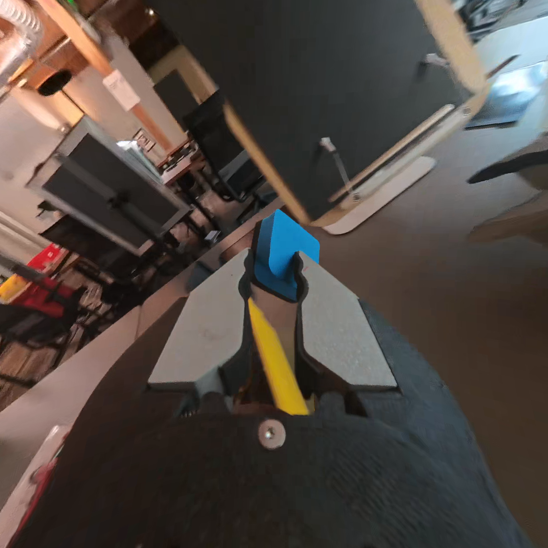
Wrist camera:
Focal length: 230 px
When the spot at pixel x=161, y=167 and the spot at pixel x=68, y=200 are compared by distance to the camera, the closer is the spot at pixel x=68, y=200.
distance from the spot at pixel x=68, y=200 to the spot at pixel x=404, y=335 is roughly 82.4 centimeters
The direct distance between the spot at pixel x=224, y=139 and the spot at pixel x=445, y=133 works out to 159.5 centimeters.
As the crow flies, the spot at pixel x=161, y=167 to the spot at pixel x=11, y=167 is 385.3 centimeters.
